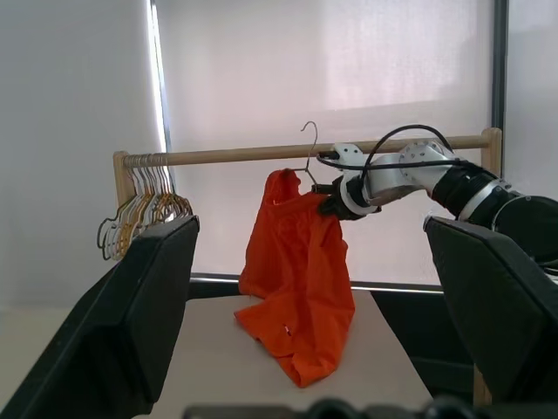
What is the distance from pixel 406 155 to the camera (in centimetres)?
44.8

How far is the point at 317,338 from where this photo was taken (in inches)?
20.92

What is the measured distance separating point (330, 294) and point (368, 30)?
1104 mm

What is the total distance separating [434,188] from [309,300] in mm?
281

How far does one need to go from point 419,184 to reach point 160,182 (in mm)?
580

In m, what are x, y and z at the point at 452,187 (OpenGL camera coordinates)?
(0.202, 0.027, -0.401)

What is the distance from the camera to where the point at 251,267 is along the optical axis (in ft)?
2.452

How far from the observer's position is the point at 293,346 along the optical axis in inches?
21.18

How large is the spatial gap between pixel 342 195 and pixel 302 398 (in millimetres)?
284

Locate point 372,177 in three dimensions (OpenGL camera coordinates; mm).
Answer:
(131, 46, -484)

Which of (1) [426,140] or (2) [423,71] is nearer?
(1) [426,140]

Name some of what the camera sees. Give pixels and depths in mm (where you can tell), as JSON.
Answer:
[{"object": "shorts", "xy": [297, 270], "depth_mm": 663}, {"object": "wire hanger", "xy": [306, 167]}]

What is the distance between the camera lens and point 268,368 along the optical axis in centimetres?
49.6

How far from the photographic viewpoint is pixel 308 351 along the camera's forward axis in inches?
20.60

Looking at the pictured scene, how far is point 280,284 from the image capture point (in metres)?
0.716

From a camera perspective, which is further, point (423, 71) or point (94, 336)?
point (423, 71)

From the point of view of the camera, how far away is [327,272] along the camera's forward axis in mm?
598

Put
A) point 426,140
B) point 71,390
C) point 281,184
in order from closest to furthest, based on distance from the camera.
point 71,390 → point 426,140 → point 281,184
